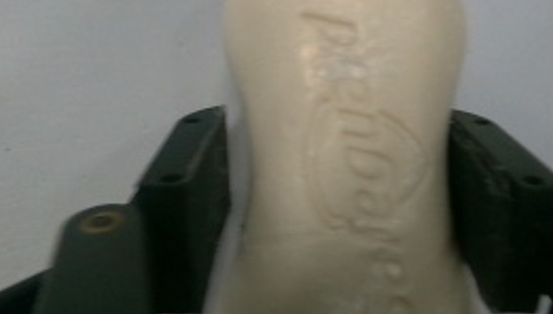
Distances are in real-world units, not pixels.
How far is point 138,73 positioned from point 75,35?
1.8cm

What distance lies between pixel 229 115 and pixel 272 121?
0.111 ft

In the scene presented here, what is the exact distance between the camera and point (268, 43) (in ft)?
0.287

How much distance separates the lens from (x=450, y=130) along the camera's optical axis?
0.285 ft

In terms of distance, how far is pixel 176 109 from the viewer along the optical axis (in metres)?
0.114

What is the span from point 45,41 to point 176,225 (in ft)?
0.231

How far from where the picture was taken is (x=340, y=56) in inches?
3.20

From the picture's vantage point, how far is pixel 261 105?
3.37 inches

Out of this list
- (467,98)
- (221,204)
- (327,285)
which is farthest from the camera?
(467,98)

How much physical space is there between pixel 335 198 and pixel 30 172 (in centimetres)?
7.7

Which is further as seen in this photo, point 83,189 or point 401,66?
point 83,189

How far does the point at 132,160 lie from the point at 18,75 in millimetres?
35

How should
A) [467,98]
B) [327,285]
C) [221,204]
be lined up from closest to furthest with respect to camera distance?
[327,285] < [221,204] < [467,98]

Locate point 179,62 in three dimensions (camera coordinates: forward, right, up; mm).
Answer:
(115, -24, 23)

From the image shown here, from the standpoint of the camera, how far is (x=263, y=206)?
78 mm

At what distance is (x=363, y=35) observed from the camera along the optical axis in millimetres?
83

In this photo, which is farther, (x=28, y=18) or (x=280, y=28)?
(x=28, y=18)

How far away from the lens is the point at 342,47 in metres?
0.081

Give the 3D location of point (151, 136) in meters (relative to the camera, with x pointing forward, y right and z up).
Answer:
(0.113, -0.030, 0.005)

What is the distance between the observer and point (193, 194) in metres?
0.075

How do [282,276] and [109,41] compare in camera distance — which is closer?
[282,276]

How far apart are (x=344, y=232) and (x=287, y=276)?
1.2 centimetres

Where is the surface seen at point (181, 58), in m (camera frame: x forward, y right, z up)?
(0.115, -0.023, 0.024)
